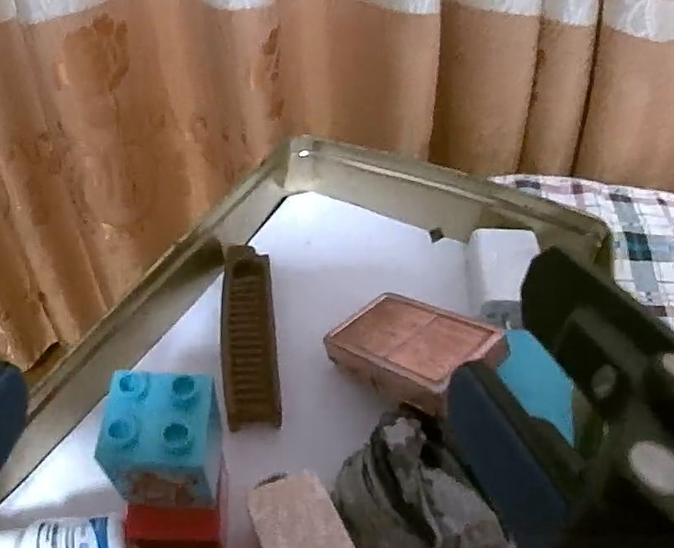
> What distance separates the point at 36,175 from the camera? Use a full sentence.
The distance between the lens and the point at 36,175 is 530 mm.
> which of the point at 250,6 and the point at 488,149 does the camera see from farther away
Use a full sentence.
Given the point at 250,6 and the point at 488,149, the farther one from the lens is the point at 488,149.
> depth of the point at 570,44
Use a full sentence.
The depth of the point at 570,44 is 336 mm.
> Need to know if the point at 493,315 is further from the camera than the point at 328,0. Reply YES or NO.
NO.
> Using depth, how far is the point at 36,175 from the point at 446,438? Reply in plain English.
Straight-line distance, the point at 36,175 to the point at 446,438: 563 mm.
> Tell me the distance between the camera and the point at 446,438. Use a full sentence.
Looking through the camera, the point at 446,438 is about 181 mm away.
